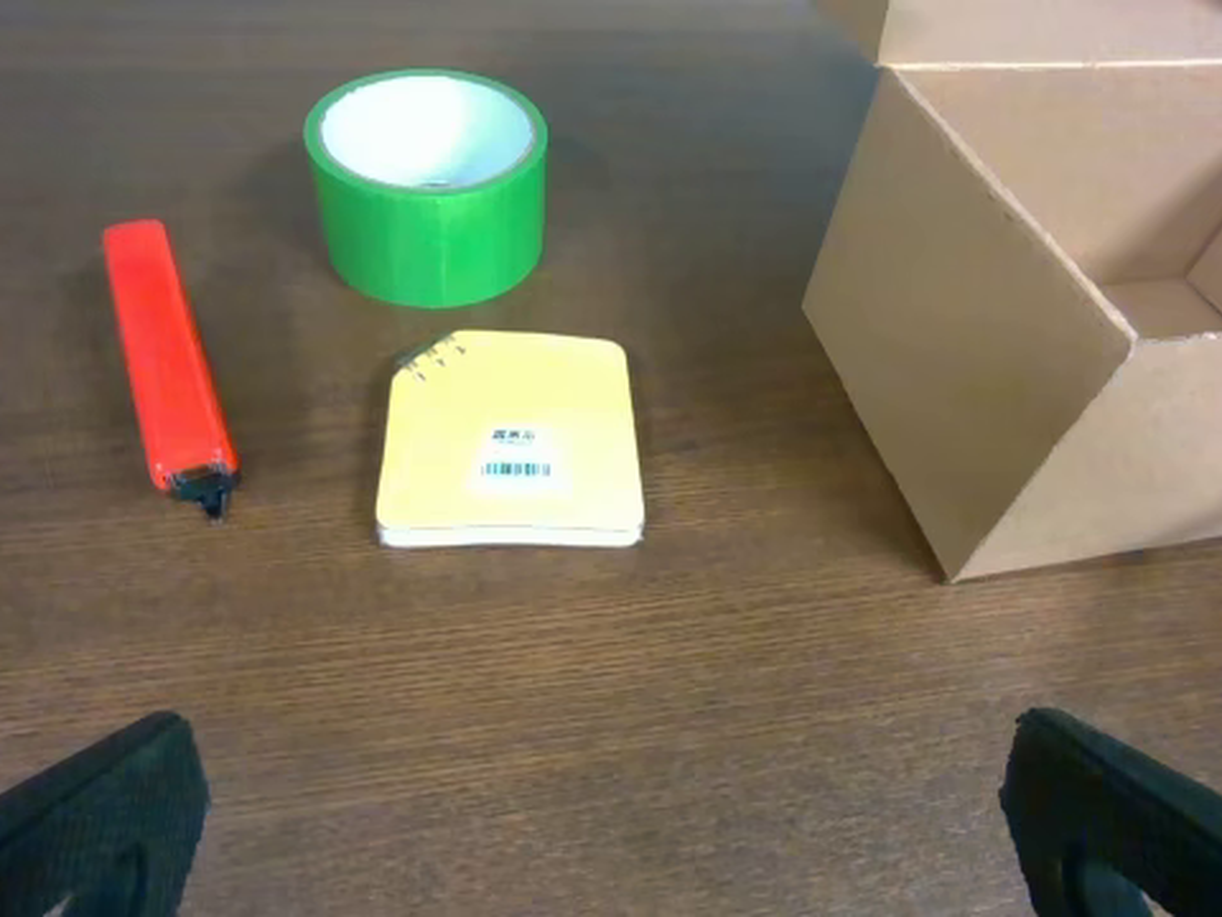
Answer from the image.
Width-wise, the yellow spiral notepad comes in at 7.8 centimetres.
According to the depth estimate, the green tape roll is 33.9 centimetres from the camera.
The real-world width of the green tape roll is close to 8.0 centimetres.
